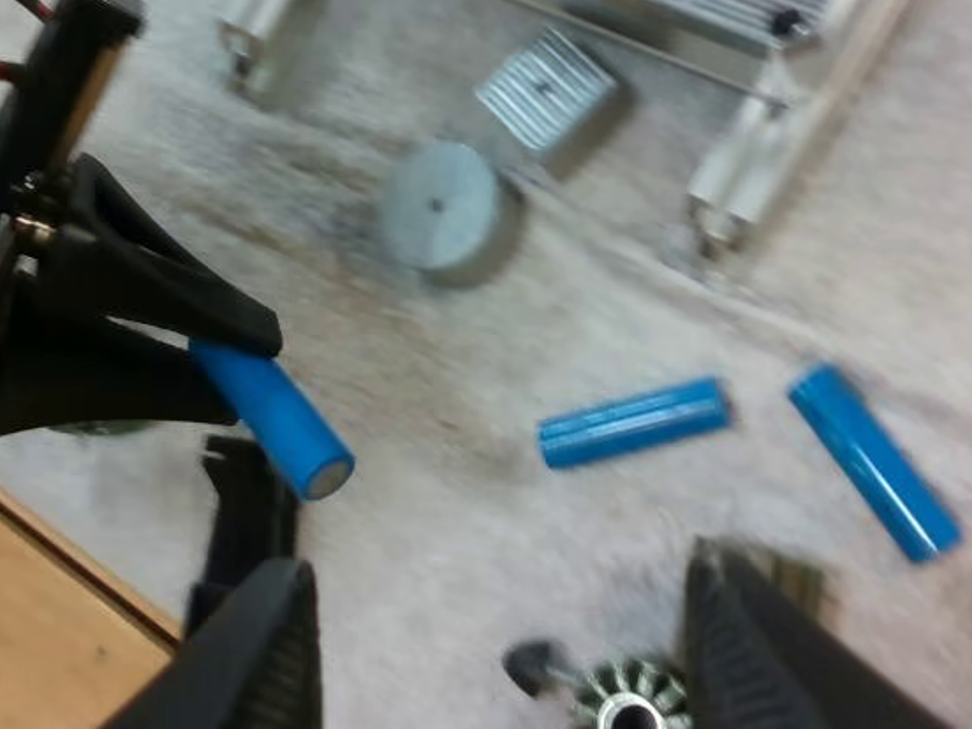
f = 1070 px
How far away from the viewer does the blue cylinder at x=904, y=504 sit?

0.33 m

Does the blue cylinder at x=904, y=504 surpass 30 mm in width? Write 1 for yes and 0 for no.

0

